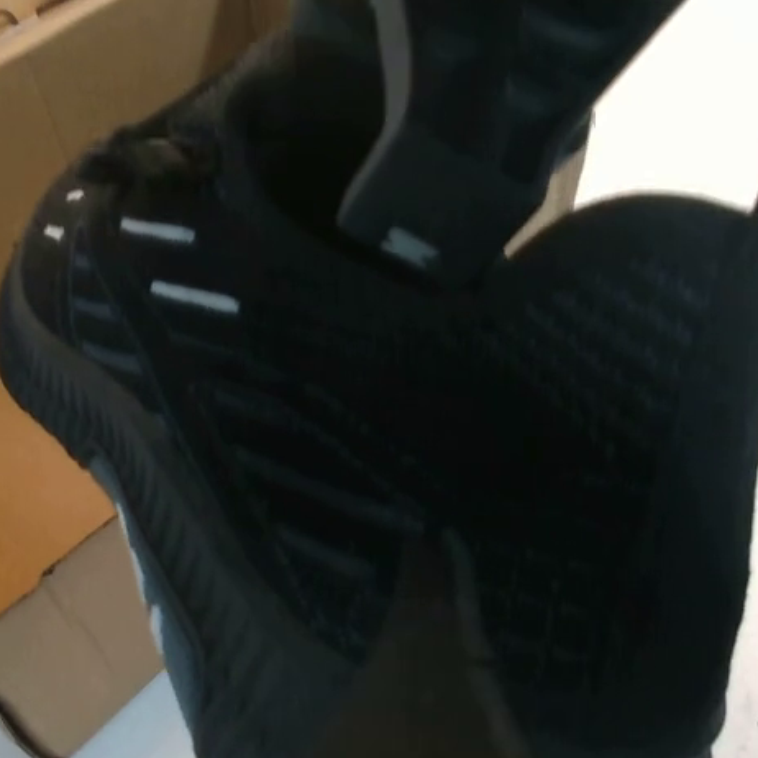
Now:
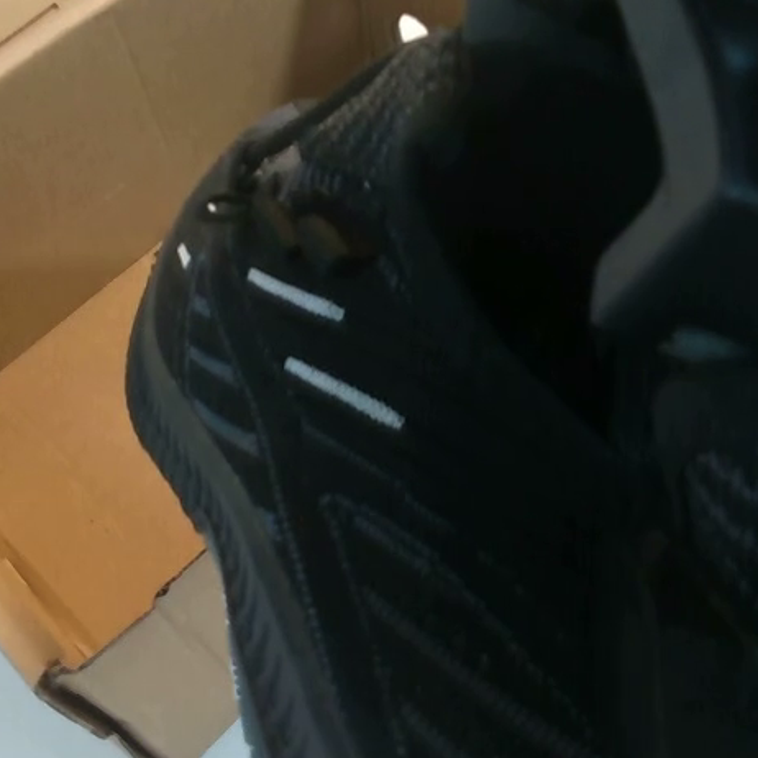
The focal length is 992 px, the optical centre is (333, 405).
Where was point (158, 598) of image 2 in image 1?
[44, 576]
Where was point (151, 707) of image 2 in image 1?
[34, 687]
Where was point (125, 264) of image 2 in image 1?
hidden
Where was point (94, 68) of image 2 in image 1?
[8, 108]
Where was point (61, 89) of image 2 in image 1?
out of view
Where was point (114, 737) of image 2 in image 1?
out of view
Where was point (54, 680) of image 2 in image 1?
out of view
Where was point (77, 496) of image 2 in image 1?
out of view
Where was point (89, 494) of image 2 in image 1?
out of view
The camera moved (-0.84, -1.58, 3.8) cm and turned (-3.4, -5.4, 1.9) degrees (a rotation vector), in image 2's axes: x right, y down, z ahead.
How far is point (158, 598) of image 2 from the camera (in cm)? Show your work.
Match in image 1: (44, 576)
Lens distortion: small
Without the rotation = (44, 576) rotated by (3.4, 5.4, -1.9) degrees = (150, 520)
Parallax in y = 520 − 598 = -78 px
Pixels from centre = 520 − 405 = 115 px
Depth = (focal length × move down − pixels from centre × move ahead) / parallax = (992 × (-1.58) − 115 × 3.8) / (-78) = (-1567.36 − 437) / (-78) = -2004.36 / (-78) = 25.7 cm
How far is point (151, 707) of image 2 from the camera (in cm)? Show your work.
Match in image 1: (34, 687)
Lens distortion: small
Without the rotation = (34, 687) rotated by (3.4, 5.4, -1.9) degrees = (145, 627)
Parallax in y = 627 − 707 = -80 px
Pixels from centre = 627 − 405 = 222 px
Depth = (focal length × move down − pixels from centre × move ahead) / parallax = (992 × (-1.58) − 222 × 3.8) / (-80) = (-1567.36 − 843.6) / (-80) = -2410.96 / (-80) = 30.1 cm
